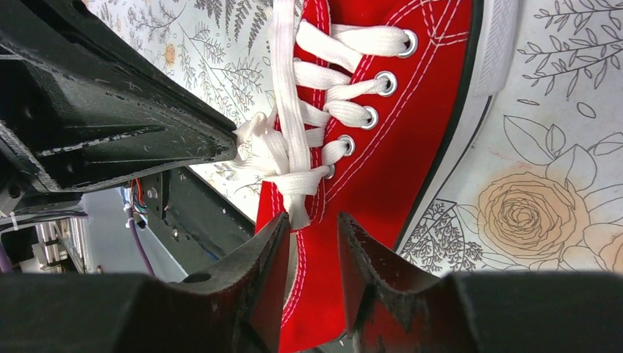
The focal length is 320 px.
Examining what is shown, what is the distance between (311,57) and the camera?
5.38 inches

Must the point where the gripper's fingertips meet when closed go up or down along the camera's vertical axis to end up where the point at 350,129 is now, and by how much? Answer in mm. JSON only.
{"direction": "up", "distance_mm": 40}

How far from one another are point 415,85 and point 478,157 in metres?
0.050

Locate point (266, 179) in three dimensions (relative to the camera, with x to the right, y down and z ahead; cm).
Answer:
(-2.2, 0.0, 14.9)

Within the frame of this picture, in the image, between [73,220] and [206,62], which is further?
[73,220]

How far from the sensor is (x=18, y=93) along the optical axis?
116mm

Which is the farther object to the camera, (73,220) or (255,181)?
(73,220)

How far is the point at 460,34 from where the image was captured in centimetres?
10.9

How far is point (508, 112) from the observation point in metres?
0.134

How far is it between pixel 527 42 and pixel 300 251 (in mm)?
132

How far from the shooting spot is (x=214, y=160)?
0.524ft

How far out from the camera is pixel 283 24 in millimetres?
139

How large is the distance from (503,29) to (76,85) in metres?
0.160

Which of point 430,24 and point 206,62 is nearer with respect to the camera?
point 430,24

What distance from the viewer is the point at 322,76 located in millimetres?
135

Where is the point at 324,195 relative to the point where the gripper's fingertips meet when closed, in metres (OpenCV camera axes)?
(0.005, -0.011, 0.000)

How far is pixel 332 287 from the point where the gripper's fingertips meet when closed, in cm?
4.3

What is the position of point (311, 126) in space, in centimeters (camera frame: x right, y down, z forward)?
(-0.2, -2.5, 14.5)

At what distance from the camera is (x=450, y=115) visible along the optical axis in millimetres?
120

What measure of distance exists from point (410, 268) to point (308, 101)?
0.288 feet

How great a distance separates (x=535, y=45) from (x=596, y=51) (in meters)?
0.019

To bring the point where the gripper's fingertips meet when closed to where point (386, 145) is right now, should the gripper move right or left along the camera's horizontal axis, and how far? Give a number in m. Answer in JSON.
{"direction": "right", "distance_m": 0.031}

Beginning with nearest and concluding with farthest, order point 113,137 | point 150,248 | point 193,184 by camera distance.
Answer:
point 113,137, point 193,184, point 150,248

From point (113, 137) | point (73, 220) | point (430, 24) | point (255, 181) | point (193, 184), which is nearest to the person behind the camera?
point (430, 24)

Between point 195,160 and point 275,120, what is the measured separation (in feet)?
0.152

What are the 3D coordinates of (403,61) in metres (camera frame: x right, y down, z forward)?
(0.034, -0.045, 0.120)

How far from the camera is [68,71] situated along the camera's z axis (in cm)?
11.1
